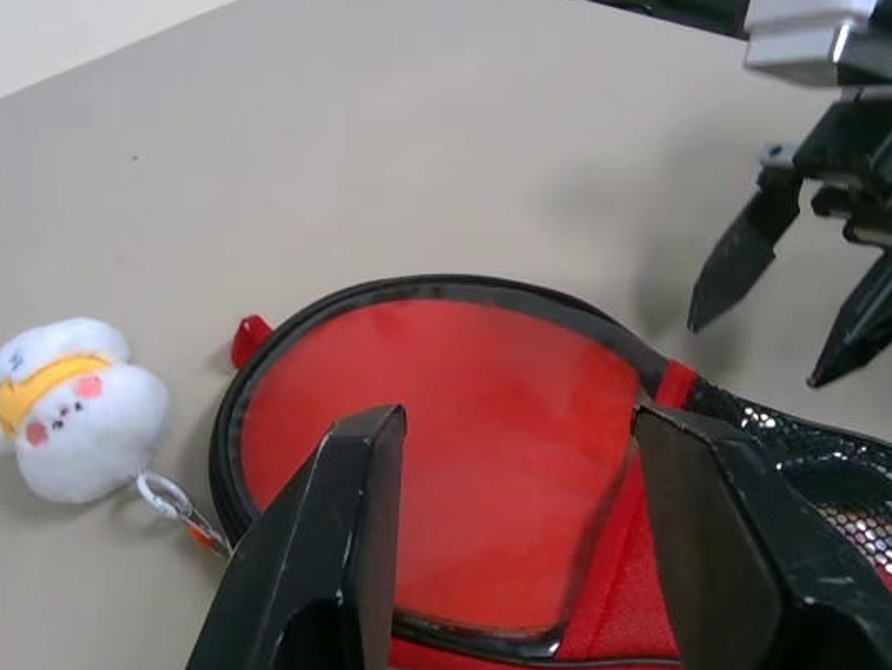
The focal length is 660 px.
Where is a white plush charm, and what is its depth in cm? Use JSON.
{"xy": [62, 401], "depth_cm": 21.2}
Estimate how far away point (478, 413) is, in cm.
25.5
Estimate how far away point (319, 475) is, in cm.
7.3
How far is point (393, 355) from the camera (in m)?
0.267
